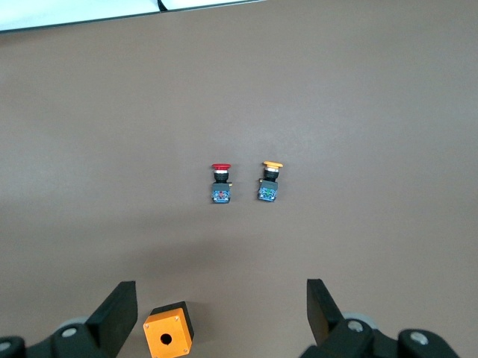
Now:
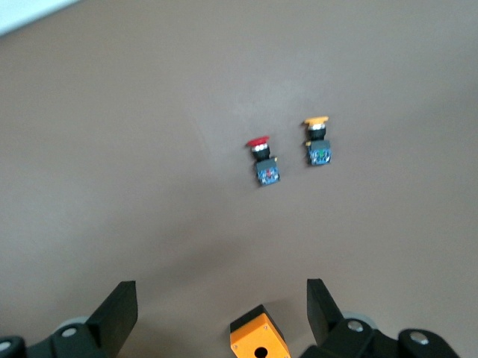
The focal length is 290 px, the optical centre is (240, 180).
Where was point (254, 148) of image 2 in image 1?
[216, 171]
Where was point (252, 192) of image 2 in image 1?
[205, 206]
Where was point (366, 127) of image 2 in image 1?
[314, 183]
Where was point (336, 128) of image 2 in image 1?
[289, 176]
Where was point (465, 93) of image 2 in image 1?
[404, 181]
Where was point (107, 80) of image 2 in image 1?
[121, 83]
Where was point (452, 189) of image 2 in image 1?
[373, 257]
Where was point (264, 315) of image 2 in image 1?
[180, 309]
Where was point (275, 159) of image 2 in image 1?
[229, 184]
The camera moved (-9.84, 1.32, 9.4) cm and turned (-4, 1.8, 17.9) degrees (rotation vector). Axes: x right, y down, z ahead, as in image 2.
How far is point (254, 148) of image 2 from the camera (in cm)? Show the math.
Match in image 1: (216, 171)
Lens distortion: small
Corrected for the turn = (216, 171) rotated by (4, -1.8, -17.9) degrees = (202, 160)
Parallax in x = 202 - 254 = -52 px
Pixels from centre = 202 - 240 = -38 px
Depth = (focal length × move right - pixels from centre × move ahead) / parallax = (290 × (-9.84) - (-38) × 9.4) / (-52) = (-2853.6 - (-357.2)) / (-52) = -2496.4 / (-52) = 48.0 cm
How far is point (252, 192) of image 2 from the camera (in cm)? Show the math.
Match in image 1: (205, 206)
Lens distortion: small
Corrected for the turn = (205, 206) rotated by (4, -1.8, -17.9) degrees = (203, 197)
Parallax in x = 203 - 252 = -49 px
Pixels from centre = 203 - 240 = -37 px
Depth = (focal length × move right - pixels from centre × move ahead) / parallax = (290 × (-9.84) - (-37) × 9.4) / (-49) = (-2853.6 - (-347.8)) / (-49) = -2505.8 / (-49) = 51.1 cm
